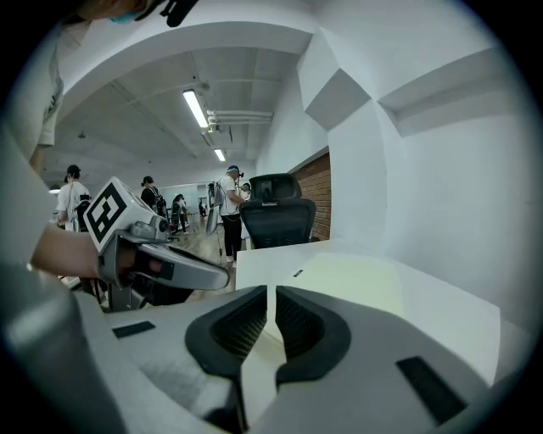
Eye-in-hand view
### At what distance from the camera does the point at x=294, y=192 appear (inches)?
Around 29 in.

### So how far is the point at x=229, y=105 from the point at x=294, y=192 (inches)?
Close to 116 in.

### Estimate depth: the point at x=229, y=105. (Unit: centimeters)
The point at x=229, y=105 sits about 215 cm away.

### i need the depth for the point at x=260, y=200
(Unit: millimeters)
Approximately 764 mm.

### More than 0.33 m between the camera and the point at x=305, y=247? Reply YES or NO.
YES

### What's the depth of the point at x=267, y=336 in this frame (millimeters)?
Depth: 152 mm.

